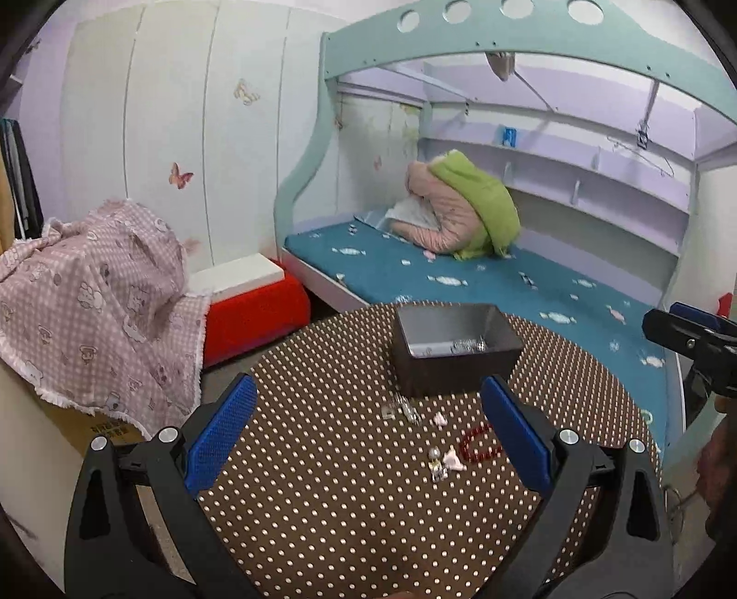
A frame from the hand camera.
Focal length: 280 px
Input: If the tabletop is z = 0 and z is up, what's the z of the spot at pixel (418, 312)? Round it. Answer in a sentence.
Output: Its height is 2 in.
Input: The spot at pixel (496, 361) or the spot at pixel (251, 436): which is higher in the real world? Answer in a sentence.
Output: The spot at pixel (496, 361) is higher.
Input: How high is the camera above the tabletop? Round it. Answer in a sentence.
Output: The camera is at 10 in.
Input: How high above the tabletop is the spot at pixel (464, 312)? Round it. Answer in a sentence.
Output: It's 2 in up.
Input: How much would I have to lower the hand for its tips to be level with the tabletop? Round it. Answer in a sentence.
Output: I'd estimate 6 in.
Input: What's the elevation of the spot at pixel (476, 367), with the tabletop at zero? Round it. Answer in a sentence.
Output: It's 2 in up.
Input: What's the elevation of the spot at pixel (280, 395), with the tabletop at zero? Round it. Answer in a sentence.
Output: It's 0 in up.
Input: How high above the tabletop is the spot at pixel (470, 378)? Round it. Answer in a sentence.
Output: It's 1 in up.
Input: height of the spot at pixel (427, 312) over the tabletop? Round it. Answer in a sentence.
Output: Its height is 2 in.
